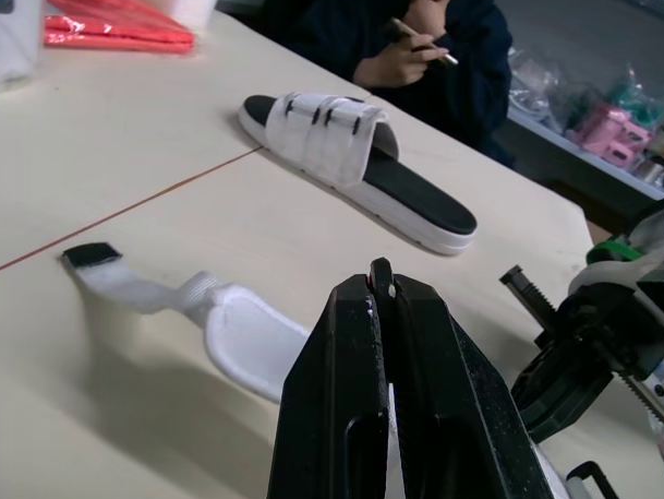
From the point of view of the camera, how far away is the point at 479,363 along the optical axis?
6.9cm

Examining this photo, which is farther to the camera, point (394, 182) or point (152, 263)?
point (394, 182)

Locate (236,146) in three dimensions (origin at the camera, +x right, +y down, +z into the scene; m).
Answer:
(-0.089, -0.095, 0.399)

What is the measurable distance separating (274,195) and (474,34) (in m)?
0.884

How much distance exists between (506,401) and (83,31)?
1.633 feet

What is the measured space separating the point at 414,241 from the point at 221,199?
17.1 cm

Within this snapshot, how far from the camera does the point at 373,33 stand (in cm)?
99.0

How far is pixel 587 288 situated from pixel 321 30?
898mm

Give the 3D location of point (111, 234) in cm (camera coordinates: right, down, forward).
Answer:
(-13.1, -0.9, 25.4)

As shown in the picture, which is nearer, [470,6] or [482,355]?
[482,355]

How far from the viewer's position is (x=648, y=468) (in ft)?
0.888

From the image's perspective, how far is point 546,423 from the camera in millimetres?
214

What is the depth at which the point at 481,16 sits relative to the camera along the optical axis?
998 millimetres

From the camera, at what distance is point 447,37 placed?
39.69 inches

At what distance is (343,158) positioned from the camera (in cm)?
37.7

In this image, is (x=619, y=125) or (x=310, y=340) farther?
(x=619, y=125)

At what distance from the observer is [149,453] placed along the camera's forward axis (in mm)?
166

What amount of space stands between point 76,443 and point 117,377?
3.1cm

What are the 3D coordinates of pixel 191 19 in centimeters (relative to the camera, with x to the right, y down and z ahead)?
(-17.9, -29.2, 54.1)

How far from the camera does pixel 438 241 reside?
0.370 metres

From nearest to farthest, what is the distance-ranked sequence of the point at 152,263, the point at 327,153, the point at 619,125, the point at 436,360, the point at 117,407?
the point at 436,360 → the point at 117,407 → the point at 152,263 → the point at 327,153 → the point at 619,125

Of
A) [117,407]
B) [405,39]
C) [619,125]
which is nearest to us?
[117,407]

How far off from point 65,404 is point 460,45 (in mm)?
1088
